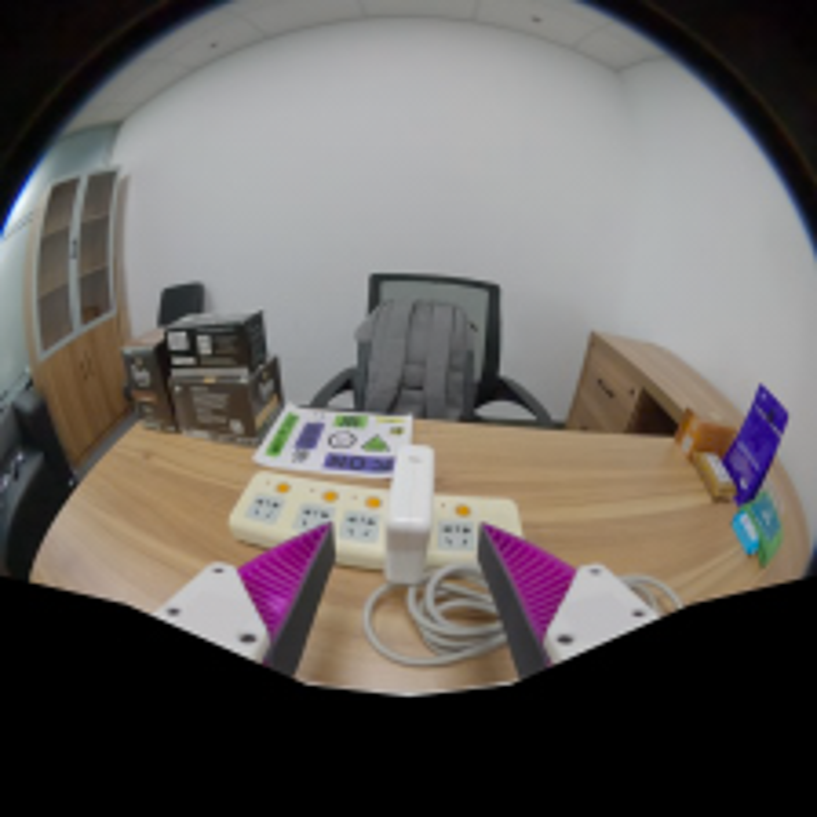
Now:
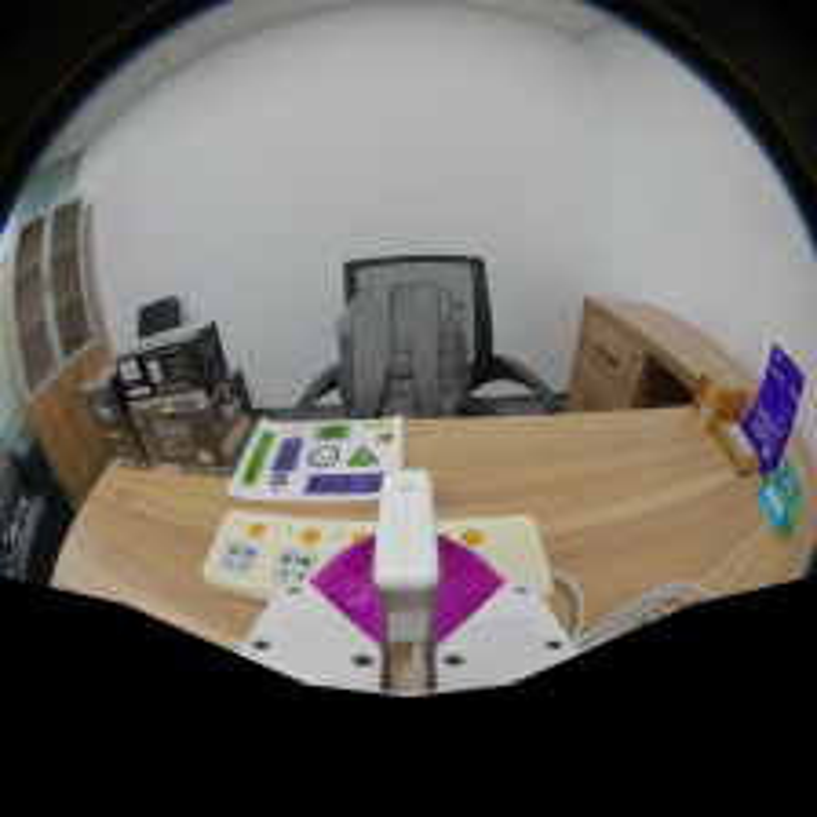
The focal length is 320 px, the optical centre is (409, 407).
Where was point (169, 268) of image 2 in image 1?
[198, 254]
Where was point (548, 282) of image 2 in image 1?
[559, 314]
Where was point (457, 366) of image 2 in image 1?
[464, 382]
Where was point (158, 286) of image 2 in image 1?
[185, 269]
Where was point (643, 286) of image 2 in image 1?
[650, 325]
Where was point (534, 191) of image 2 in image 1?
[555, 225]
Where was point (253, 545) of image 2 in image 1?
[278, 499]
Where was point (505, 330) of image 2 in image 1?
[513, 355]
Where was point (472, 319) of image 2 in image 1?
[483, 340]
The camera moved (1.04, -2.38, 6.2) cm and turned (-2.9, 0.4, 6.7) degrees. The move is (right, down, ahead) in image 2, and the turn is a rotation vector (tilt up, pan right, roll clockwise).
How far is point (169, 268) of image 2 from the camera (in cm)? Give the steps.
In image 1: (198, 254)
Lens distortion: too large to triangulate
Estimated depth ≈ 116.8 cm
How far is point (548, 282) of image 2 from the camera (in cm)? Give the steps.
In image 1: (559, 314)
Lens distortion: too large to triangulate
Estimated depth ≈ 135.3 cm
